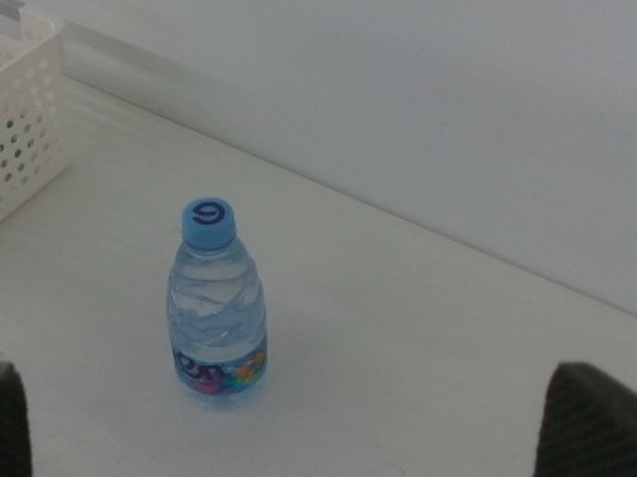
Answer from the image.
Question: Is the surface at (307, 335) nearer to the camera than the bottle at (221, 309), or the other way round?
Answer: The bottle at (221, 309)

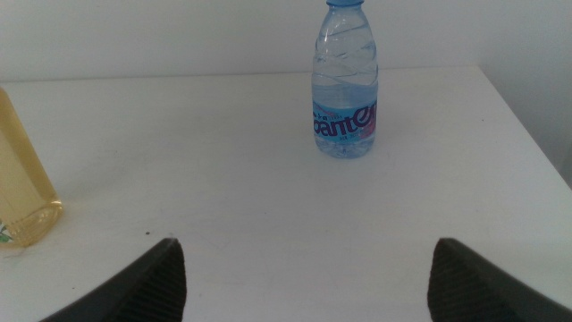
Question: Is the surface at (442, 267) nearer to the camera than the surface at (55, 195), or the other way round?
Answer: The surface at (442, 267)

